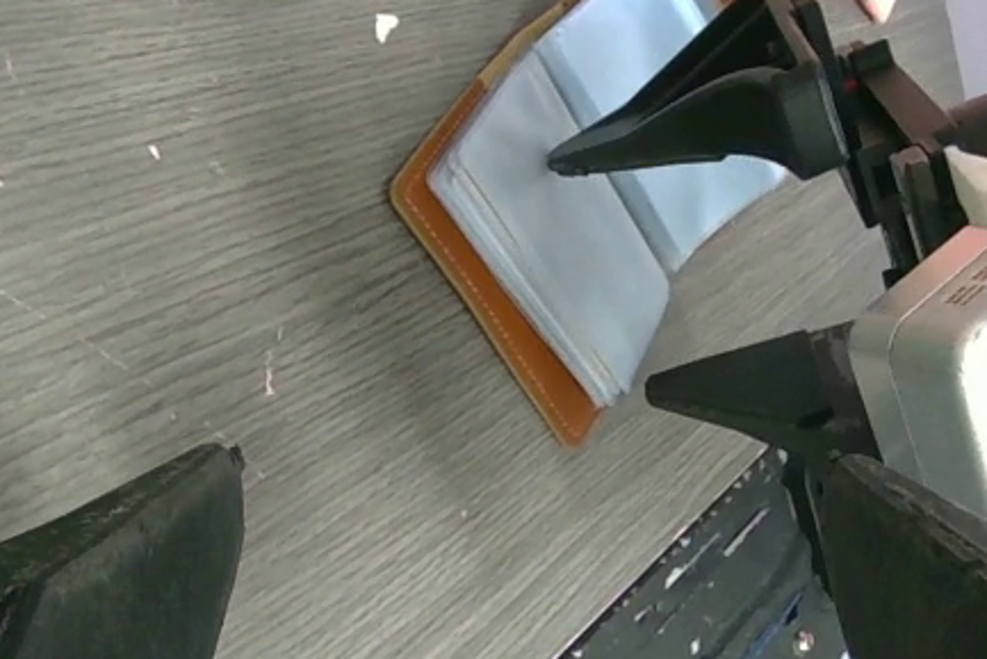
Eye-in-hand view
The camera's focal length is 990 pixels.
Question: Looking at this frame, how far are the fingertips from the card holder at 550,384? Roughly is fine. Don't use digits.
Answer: fifteen centimetres

